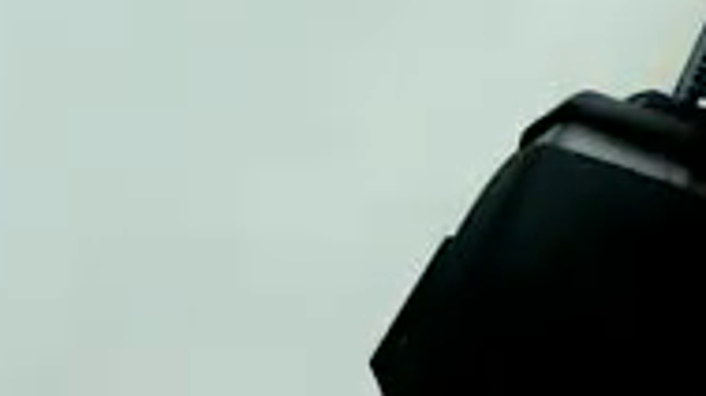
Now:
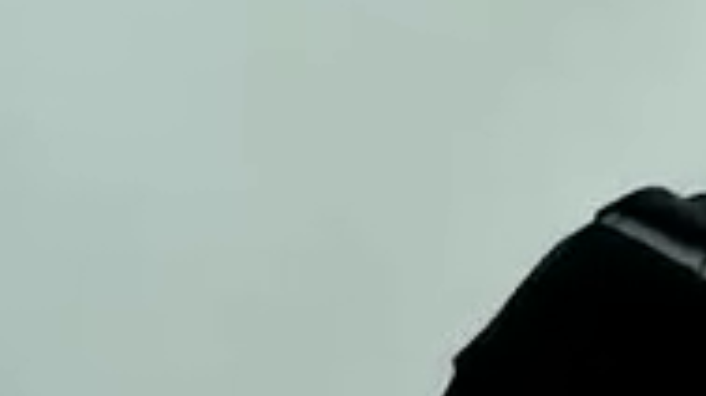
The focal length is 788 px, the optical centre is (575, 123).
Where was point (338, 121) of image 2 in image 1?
[164, 86]
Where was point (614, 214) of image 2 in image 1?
[553, 129]
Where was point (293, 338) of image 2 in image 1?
[153, 348]
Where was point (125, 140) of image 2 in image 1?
out of view
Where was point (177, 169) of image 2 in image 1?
out of view
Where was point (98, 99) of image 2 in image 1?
out of view
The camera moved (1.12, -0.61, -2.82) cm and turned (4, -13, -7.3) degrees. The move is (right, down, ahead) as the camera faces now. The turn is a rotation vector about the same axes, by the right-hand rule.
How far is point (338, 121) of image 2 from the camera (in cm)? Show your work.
In image 1: (164, 86)
Lens distortion: too large to triangulate
Estimated depth ≈ 23.9 cm
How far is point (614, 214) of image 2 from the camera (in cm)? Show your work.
In image 1: (553, 129)
Lens distortion: small
Corrected for the turn = (553, 129) rotated by (-4, 13, 7.3) degrees = (729, 194)
Disparity in x = 729 - 614 = 115 px
Pixels from centre = 729 - 575 = 154 px
Depth = (focal length · move right - pixels from centre · move ahead) / disparity = (788 · 1.12 - 154 · (-2.82)) / 115 = (882.56 - (-434.28)) / 115 = 1316.84 / 115 = 11.5 cm
